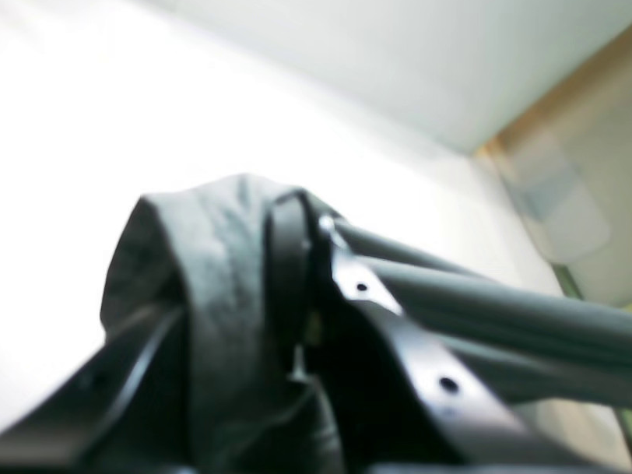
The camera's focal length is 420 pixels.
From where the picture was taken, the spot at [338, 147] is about 67.5 cm away.
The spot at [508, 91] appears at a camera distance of 75.0 cm.
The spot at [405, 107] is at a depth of 76.2 cm.
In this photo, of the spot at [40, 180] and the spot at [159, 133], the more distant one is the spot at [159, 133].
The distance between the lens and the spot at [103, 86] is 48.5 cm.
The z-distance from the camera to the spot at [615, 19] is 65.5 cm.
